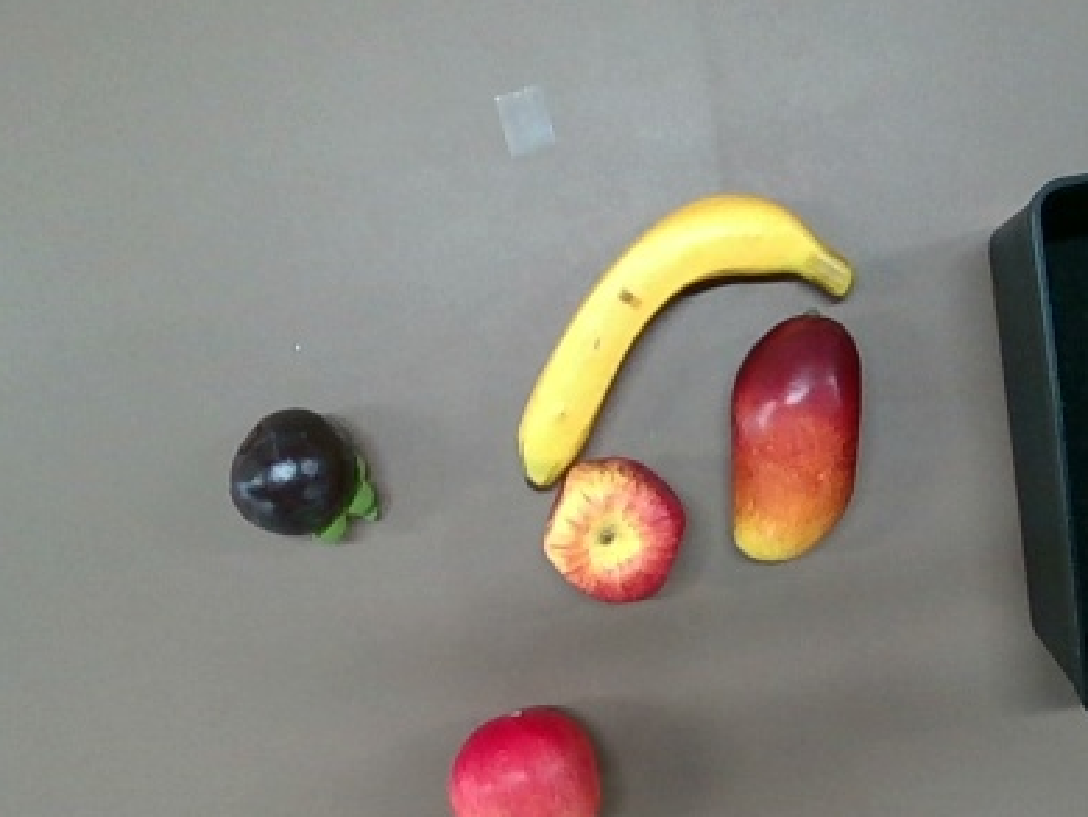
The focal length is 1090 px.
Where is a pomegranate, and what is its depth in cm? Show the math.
Pixel: (528, 765)
Endpoints: (450, 791), (598, 791)
Span in the image = 598 − 450 = 148 px
True span ≈ 7.4 cm
Depth = focal length × true span / span in the image = 1090 × 7.4 / 148 = 54.5 cm
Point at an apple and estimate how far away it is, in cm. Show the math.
Pixel: (615, 528)
Endpoints: (587, 591), (644, 464)
Span in the image = √((644 − 587)² + (591 − 464)²) = 139 px
True span ≈ 6.7 cm
Depth = focal length × true span / span in the image = 1090 × 6.7 / 139 = 52.5 cm
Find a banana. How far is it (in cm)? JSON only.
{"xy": [718, 235], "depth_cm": 51.0}
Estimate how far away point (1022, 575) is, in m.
0.577
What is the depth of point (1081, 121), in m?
0.531
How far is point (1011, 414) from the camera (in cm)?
55.3
